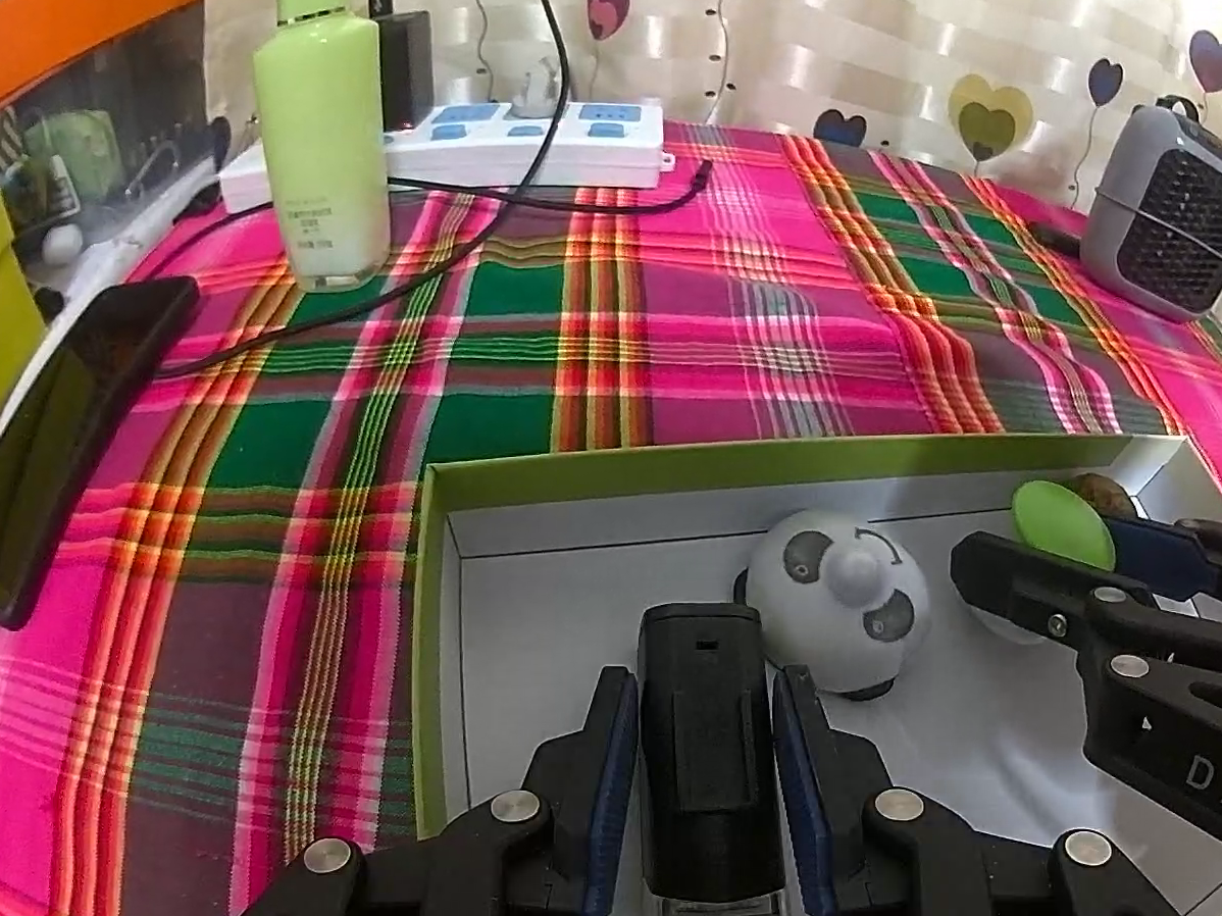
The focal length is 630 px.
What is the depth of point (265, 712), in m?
0.118
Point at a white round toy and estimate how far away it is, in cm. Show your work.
Location: (843, 603)
Edges: (752, 556), (917, 646)
Size in the image = sqrt((917 - 752)^2 + (646 - 556)^2) = 188 px
Actual size ≈ 4.3 cm
Distance = focal length * actual size / size in the image = 630 * 4.3 / 188 = 14.4 cm
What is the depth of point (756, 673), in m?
0.117
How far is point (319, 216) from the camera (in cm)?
18.0
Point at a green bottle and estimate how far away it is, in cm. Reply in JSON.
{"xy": [315, 72], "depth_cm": 13.8}
